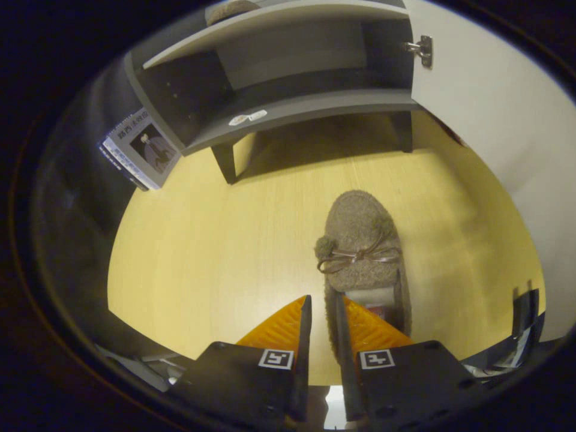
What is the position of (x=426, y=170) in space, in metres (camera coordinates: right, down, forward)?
(0.216, -0.089, 0.249)

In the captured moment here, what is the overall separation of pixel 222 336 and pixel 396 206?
1.079ft

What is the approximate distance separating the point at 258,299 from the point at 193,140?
0.938 feet

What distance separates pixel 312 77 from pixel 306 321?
454 mm

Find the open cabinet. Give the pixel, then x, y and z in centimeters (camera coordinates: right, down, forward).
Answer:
(294, 111), at (0.1, -15.6, 22.4)

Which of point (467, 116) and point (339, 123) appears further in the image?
point (339, 123)

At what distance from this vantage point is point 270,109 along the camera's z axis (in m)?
0.246

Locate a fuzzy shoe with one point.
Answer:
(362,252)

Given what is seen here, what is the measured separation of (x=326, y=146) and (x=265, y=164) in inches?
4.77

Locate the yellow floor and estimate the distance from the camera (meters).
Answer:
[210, 252], 0.301 meters

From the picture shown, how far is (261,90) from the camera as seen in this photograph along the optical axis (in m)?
0.325

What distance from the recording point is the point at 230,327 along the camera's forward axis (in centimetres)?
22.7

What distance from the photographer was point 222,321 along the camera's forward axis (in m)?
0.235

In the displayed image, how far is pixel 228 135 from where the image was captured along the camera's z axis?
246mm

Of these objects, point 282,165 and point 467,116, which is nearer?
point 467,116

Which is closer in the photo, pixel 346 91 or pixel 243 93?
pixel 346 91

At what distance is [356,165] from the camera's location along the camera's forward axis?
0.297 m

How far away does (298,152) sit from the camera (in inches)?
13.97

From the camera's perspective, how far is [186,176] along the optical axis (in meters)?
0.463

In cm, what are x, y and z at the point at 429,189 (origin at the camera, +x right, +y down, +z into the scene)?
(20.3, -4.7, 23.1)
